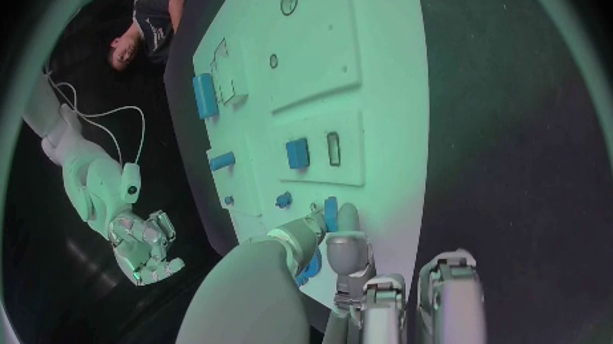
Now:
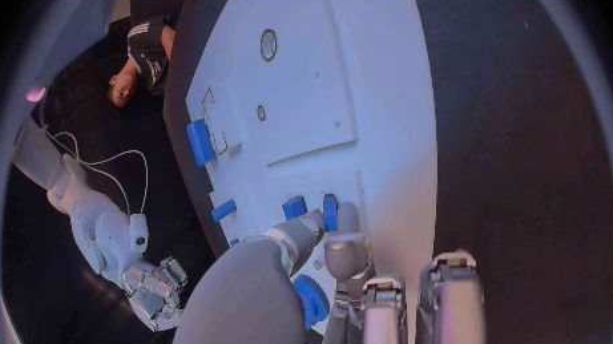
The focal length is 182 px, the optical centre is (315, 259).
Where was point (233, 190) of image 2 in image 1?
[233, 144]
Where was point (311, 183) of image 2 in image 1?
[316, 126]
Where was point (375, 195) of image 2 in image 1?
[375, 135]
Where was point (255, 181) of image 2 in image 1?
[258, 130]
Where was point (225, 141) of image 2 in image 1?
[233, 89]
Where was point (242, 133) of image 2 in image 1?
[250, 84]
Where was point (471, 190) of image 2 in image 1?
[461, 132]
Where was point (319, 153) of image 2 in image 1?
[325, 97]
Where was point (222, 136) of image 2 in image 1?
[231, 84]
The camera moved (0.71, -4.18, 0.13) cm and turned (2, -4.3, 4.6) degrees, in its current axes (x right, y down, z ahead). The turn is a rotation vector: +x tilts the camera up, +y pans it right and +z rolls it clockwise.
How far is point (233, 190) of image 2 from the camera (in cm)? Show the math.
Same point in image 1: (233, 144)
Lens distortion: too large to triangulate
Estimated depth ≈ 25.6 cm
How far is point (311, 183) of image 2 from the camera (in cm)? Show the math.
Same point in image 1: (316, 126)
Lens distortion: too large to triangulate
Estimated depth ≈ 15.2 cm
